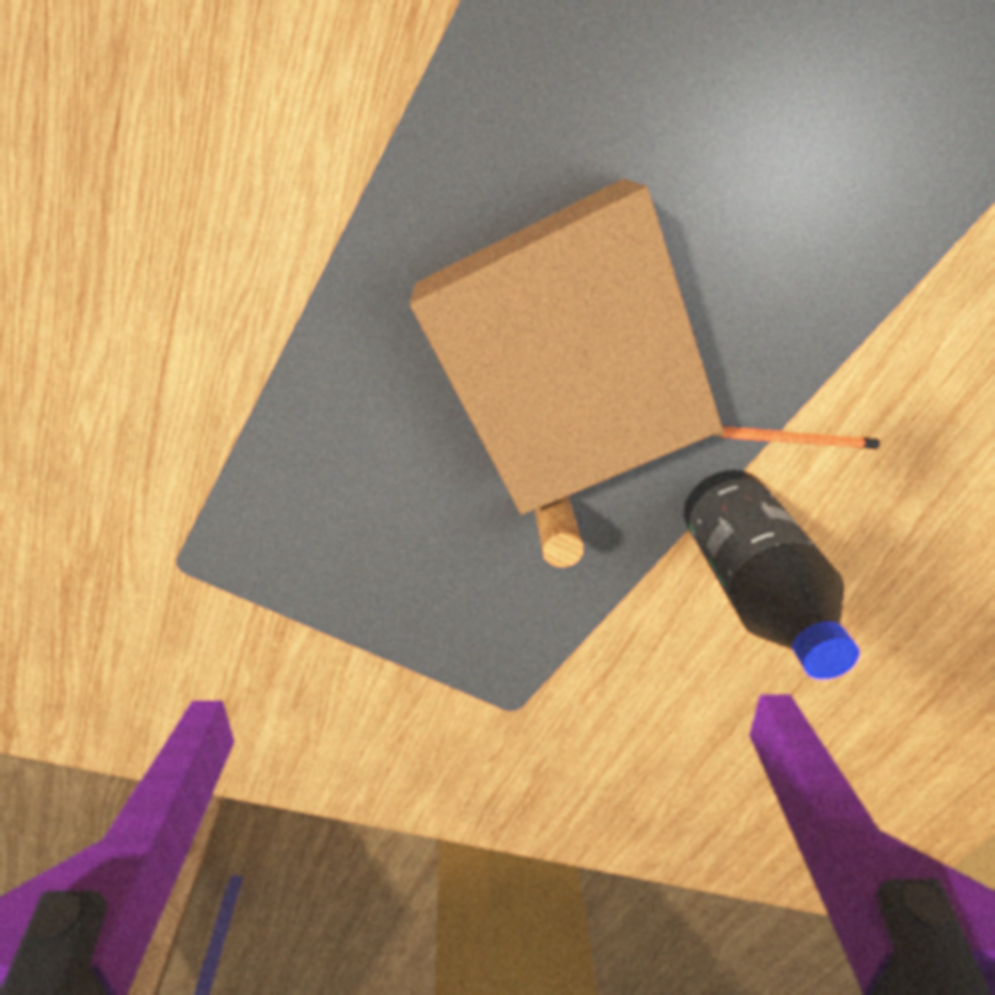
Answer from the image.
Would the hand remain short of the surface at (606,315) following a 0.2 m forward move along its axis?
A: No
B: Yes
B
Does the TCP fall short of the box at (571,347) after 0.48 m along its heading?
A: No
B: Yes
A
Which way should I jog the tool to line it up with the pencil at (800,437), left or right?
A: right
B: left
A
how much sideways and how much vertical for the gripper to target the surface at (525,226)
A: 0.021 m to the left / 0.036 m up
B: 0.021 m to the left / 0.036 m down
C: 0.021 m to the right / 0.036 m down
D: 0.021 m to the right / 0.036 m up
D
The gripper tips — how far from the cylinder at (558,533)?
A: 0.146 m
B: 0.308 m
B
